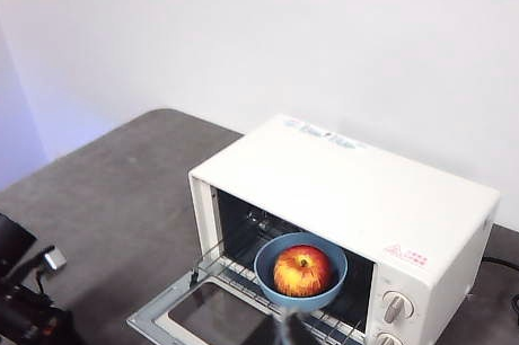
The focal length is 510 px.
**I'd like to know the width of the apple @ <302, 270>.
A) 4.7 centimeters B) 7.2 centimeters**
B) 7.2 centimeters

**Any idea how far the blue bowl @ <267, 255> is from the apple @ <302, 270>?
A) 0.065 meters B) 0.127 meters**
A) 0.065 meters

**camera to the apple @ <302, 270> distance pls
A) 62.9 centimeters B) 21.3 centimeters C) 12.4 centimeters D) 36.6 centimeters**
A) 62.9 centimeters

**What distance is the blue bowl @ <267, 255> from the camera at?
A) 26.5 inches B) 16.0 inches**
A) 26.5 inches

